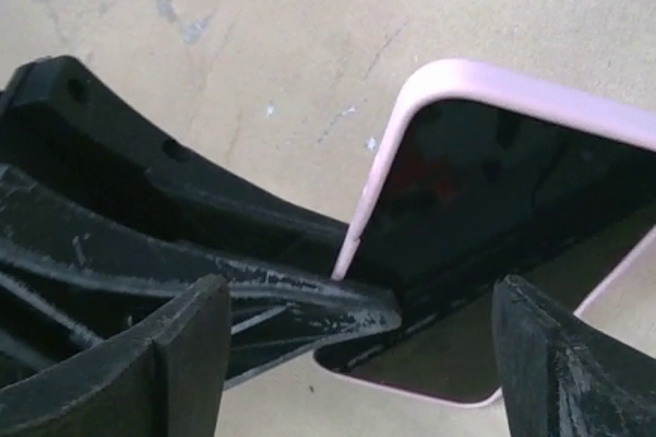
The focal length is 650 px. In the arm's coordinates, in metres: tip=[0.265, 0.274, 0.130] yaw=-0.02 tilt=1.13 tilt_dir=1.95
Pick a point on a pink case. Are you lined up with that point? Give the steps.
Pink case: at (451, 77)
Spot straight below the gripper: (468, 287)
Gap right in the picture ≈ 0.024 m, ignoring height (the point only appears left of the landing spot because of the viewpoint)
Gap up in the picture ≈ 0.044 m
Picture right, in the arm's axes = (cos(yaw), sin(yaw)) = (cos(-0.02), sin(-0.02)) = (1.000, -0.020)
Picture up, in the arm's axes = (-sin(yaw), cos(yaw)) = (0.020, 1.000)
Move = gap right × picture right + gap up × picture up = 0.024 × (1.000, -0.020) + 0.044 × (0.020, 1.000) = (0.025, 0.044) m
New position = tip + move = (0.265, 0.274) + (0.025, 0.044) = (0.290, 0.318) m
Distance to move = √(0.025² + 0.044²) = 0.051 m
Lined up (within 0.02 m)? 0.051 ≥ 0.02, so no
